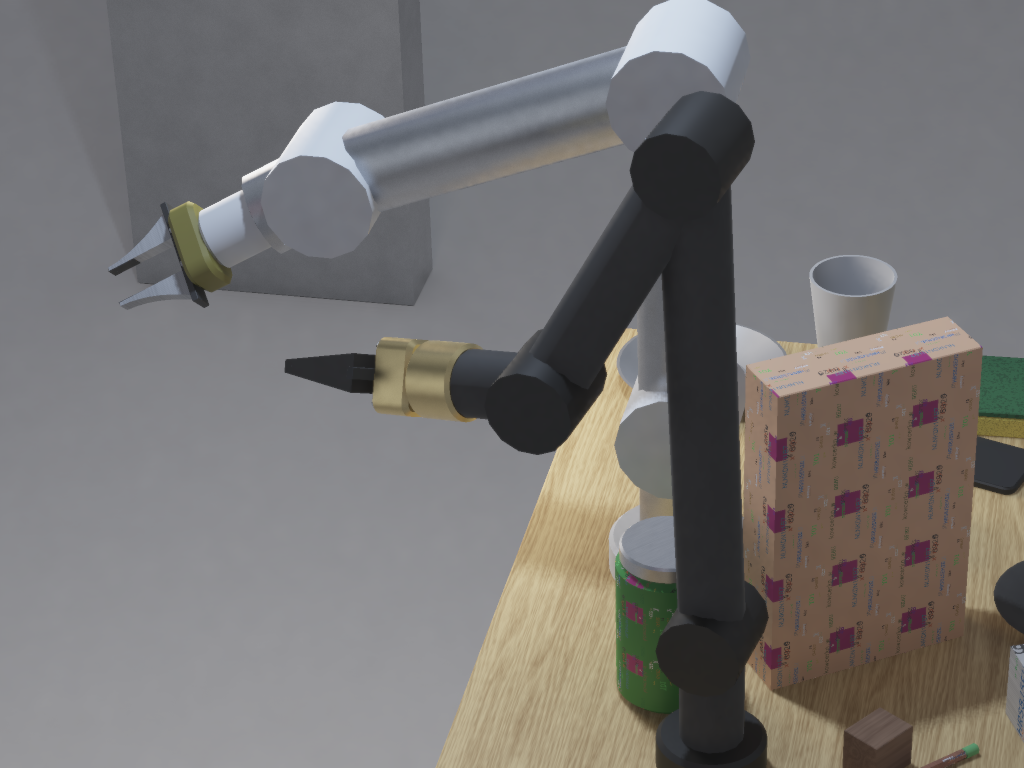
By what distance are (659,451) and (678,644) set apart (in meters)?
0.261

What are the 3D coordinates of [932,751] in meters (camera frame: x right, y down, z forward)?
(0.339, 0.296, 2.247)

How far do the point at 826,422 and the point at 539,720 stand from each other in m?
0.347

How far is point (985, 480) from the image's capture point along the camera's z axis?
8.437ft

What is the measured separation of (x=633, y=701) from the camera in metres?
2.300

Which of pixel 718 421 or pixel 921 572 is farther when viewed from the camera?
pixel 921 572

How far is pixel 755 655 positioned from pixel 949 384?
0.944 feet

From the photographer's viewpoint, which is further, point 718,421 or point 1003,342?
point 1003,342

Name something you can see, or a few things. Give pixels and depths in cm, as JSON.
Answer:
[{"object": "cup", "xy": [851, 297], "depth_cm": 269.0}]

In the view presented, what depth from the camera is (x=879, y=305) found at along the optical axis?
2703 mm

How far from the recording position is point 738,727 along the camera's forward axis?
7.208 ft

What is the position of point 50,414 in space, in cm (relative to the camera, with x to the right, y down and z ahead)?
(-74.2, 4.9, 448.3)

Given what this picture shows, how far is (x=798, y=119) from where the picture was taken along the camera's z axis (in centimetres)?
533.9

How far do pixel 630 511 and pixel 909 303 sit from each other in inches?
90.67

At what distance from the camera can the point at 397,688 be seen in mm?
3834

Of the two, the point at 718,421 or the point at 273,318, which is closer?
the point at 718,421

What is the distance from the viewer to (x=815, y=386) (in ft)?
7.174

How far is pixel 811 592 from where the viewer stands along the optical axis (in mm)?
2286
